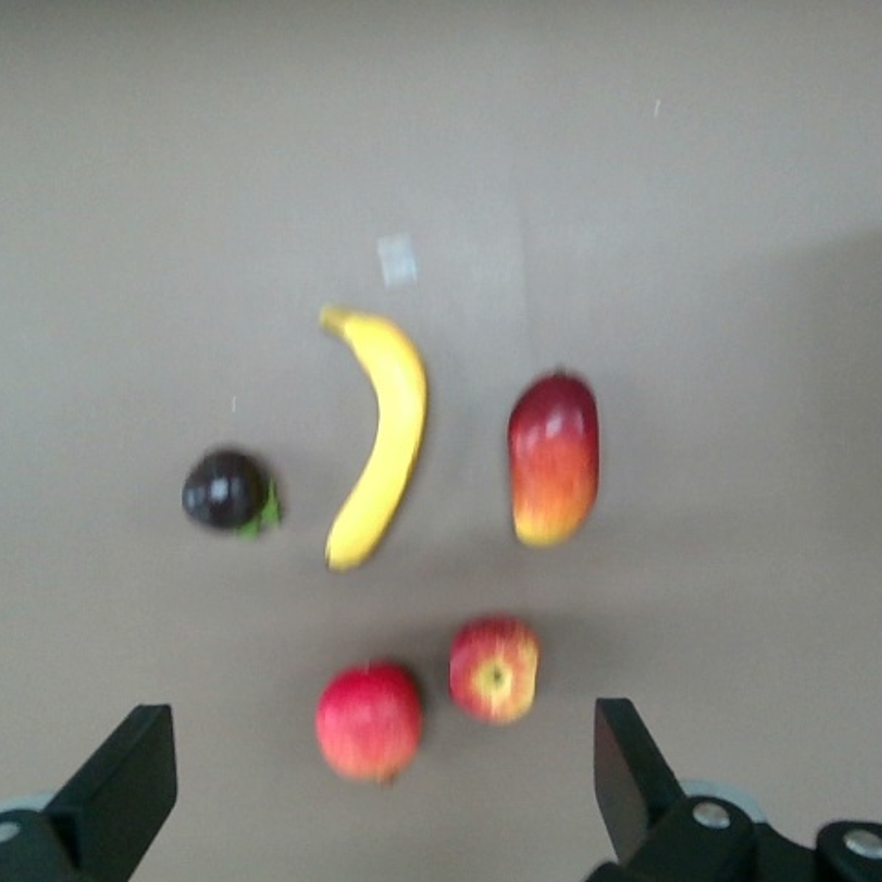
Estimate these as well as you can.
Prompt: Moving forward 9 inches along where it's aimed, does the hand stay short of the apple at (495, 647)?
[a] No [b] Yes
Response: b

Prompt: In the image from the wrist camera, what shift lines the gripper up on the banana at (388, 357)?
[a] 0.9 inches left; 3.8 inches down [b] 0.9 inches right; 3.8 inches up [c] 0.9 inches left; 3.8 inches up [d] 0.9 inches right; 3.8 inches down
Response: c

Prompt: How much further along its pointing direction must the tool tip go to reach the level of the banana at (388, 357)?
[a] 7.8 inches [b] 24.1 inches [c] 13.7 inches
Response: c

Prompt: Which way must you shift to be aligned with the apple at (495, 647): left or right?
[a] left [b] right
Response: b

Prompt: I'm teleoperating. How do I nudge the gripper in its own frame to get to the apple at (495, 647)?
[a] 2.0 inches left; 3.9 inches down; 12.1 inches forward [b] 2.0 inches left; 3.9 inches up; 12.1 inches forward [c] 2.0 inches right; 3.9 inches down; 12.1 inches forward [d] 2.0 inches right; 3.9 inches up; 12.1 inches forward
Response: c

